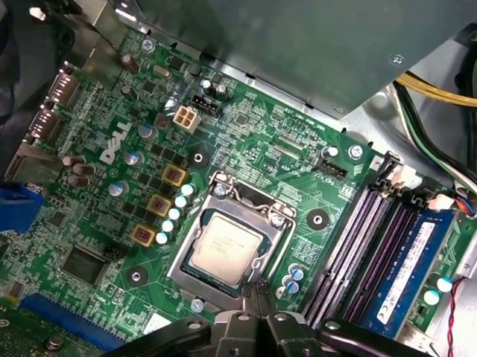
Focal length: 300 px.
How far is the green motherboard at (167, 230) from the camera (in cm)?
17.0
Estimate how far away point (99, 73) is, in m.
0.15
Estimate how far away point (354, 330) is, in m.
0.10
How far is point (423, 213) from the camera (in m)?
0.15
